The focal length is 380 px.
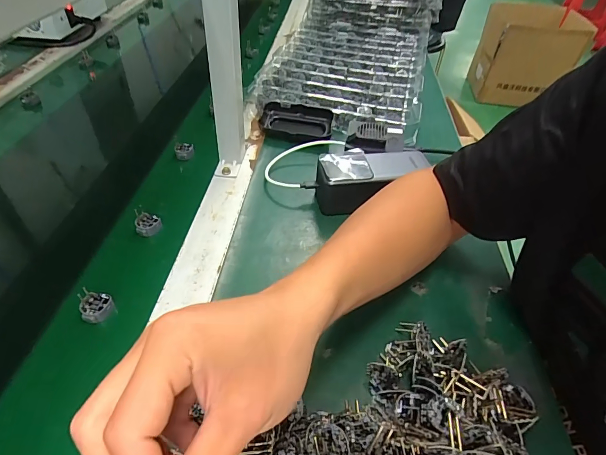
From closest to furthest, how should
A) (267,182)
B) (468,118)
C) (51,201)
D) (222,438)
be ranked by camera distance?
(222,438) → (267,182) → (51,201) → (468,118)

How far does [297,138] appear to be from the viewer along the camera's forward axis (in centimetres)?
55.5

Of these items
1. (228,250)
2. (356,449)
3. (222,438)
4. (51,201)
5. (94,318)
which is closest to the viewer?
(222,438)

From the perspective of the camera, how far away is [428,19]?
2.732 feet

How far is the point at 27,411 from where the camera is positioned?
29.5 cm

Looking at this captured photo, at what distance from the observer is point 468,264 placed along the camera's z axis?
413 mm

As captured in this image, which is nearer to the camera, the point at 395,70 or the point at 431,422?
the point at 431,422

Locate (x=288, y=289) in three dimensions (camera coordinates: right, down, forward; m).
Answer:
(-0.009, 0.037, 0.223)

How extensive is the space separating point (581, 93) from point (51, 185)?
1.160m

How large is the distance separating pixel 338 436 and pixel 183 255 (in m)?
0.237

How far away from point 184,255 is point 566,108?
34.6 centimetres

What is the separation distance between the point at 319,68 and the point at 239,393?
2.094 ft

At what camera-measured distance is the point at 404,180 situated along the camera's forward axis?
0.348 metres

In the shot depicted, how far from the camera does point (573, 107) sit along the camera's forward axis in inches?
9.87

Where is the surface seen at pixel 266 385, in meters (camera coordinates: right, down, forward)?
(-0.017, 0.072, 0.171)

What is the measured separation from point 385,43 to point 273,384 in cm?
78.1

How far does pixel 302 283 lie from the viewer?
0.755 ft

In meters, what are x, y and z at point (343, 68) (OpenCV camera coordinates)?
(0.072, -0.290, 0.693)

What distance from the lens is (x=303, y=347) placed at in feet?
0.637

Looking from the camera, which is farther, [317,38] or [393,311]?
[317,38]

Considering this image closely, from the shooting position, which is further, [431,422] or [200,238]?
[200,238]

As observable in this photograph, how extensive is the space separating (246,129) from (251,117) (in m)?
0.021

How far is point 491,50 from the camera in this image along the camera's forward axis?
2022mm
